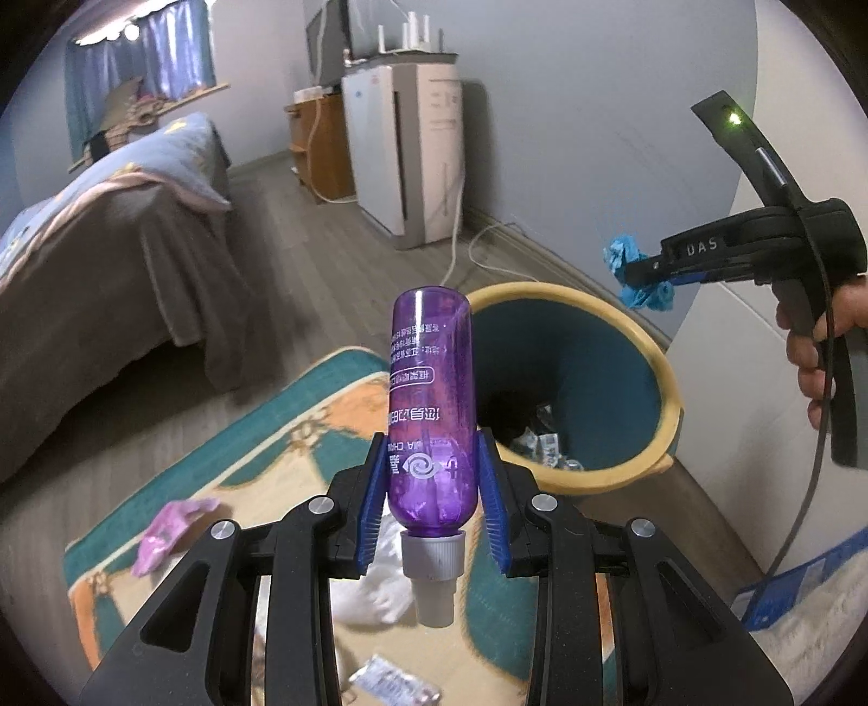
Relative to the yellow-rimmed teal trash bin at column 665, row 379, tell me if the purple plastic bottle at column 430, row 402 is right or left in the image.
left
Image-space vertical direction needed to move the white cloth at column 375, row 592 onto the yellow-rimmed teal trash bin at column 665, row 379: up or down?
up
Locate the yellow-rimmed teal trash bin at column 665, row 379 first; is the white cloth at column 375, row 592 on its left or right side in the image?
left
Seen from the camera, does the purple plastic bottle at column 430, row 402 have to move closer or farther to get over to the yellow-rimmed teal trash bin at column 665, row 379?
farther
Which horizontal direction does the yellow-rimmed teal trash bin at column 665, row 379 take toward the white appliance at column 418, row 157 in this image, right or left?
left
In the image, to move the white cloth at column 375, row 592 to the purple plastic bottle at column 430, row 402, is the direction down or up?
up
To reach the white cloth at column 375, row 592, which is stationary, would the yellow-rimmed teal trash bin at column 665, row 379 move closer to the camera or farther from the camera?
closer
